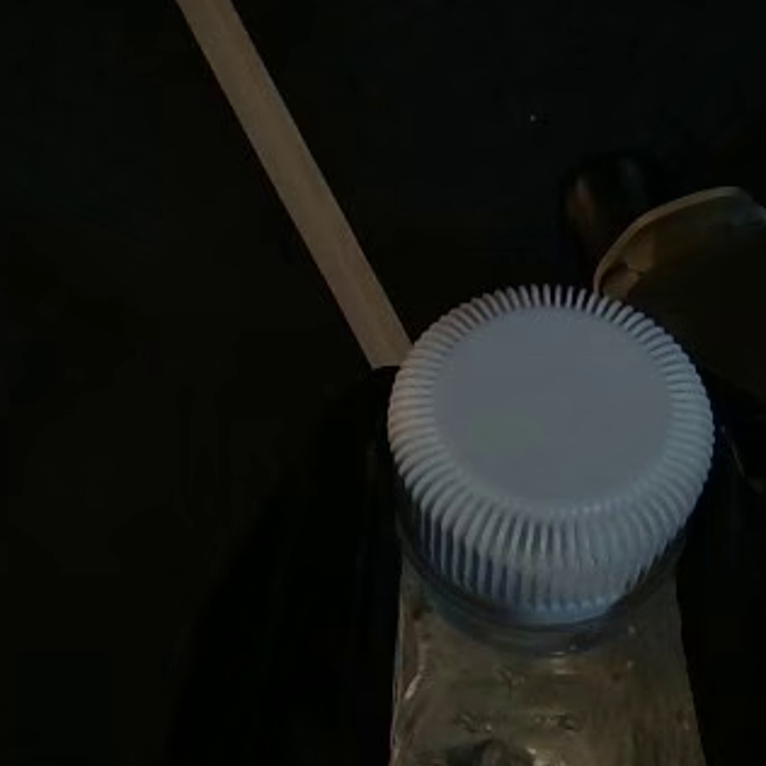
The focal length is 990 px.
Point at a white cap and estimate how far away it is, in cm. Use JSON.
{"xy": [551, 430], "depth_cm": 8.0}
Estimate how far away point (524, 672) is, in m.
0.089
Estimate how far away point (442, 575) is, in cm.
8.1
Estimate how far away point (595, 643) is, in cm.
8.6
